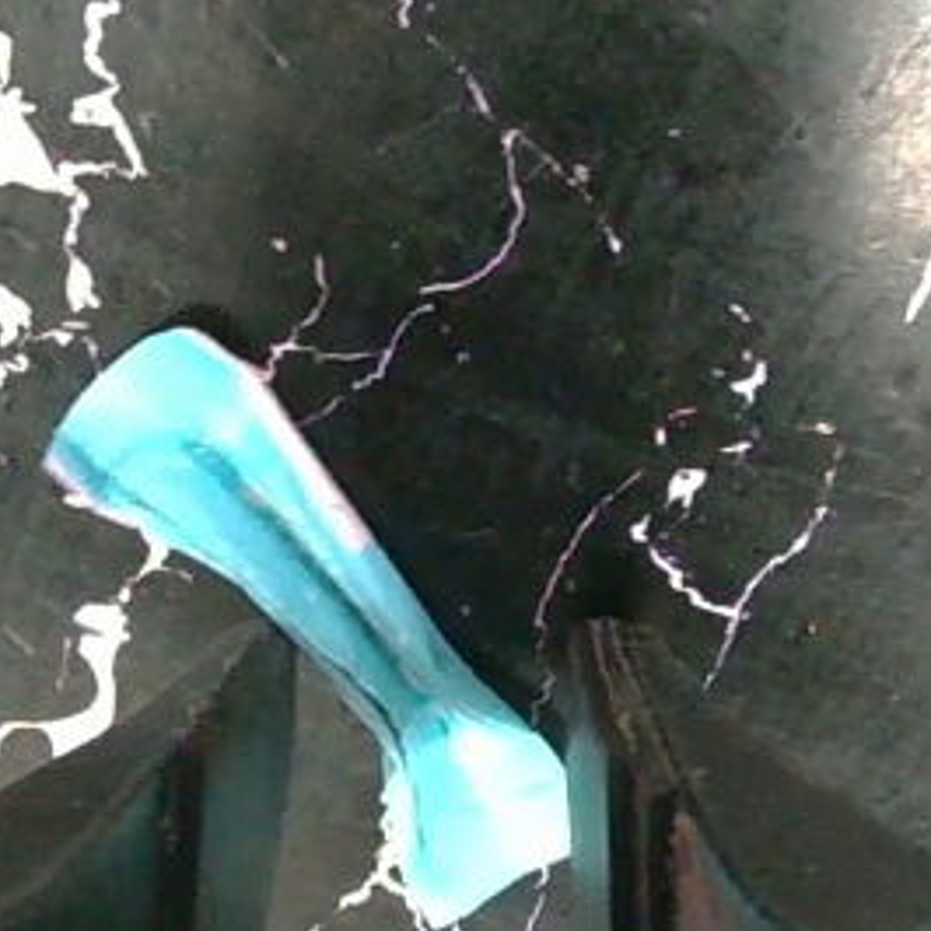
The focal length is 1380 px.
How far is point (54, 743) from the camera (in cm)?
17.3
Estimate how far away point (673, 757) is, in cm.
9.9
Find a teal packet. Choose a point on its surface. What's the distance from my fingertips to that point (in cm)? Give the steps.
Where the fingertips would meet: pixel (428, 644), depth: about 14.9 cm
Teal packet: pixel (299, 565), depth: about 14.3 cm
Forward = object depth - fingertip depth = 14.3 - 14.9 = -0.6 cm
Right of the fingertips: about -1.3 cm
Down from the fingertips: about -0.9 cm
Distance = sqrt(forward^2 + right^2 + down^2) = sqrt((-0.6)^2 + (-1.3)^2 + (-0.9)^2) = 1.7 cm
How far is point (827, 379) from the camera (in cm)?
12.9
